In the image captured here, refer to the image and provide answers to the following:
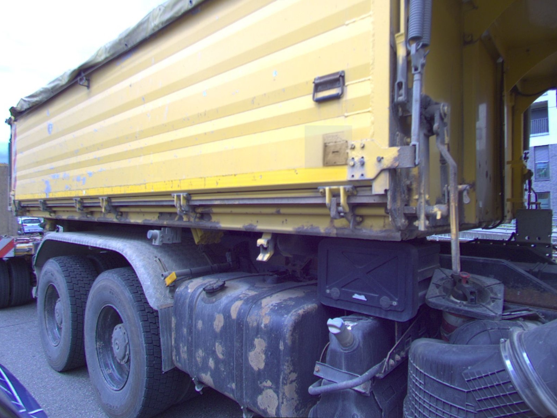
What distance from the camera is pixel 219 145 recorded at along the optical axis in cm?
190

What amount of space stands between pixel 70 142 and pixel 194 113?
177 centimetres

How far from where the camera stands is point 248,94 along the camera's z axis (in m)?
1.48

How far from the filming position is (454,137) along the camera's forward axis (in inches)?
49.2

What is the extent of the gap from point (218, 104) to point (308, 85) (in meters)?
0.64

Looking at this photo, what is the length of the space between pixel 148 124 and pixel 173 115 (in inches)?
7.7

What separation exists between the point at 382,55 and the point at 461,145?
0.41m

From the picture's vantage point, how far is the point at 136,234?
9.08ft

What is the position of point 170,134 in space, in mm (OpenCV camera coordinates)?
(-517, -346, 1661)

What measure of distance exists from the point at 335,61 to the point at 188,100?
0.76m

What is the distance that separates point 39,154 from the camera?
3.41 meters

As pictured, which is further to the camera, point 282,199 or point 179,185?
point 179,185

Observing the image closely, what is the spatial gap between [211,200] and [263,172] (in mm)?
368

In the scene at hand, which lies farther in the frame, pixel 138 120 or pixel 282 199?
pixel 138 120

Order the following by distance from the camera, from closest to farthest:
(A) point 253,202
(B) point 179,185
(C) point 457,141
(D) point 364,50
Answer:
(D) point 364,50
(C) point 457,141
(A) point 253,202
(B) point 179,185

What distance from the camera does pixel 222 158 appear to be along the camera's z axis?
1893 millimetres

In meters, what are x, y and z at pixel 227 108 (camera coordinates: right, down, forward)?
(-0.23, -0.44, 1.58)

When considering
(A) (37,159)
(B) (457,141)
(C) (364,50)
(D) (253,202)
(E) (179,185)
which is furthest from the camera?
(A) (37,159)

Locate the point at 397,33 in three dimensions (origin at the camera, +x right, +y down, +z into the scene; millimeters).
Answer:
(357, -513, 1036)

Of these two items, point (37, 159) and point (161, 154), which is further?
point (37, 159)

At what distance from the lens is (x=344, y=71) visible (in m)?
1.14

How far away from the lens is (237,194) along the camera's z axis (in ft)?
5.48

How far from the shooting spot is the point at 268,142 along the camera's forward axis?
1.79m
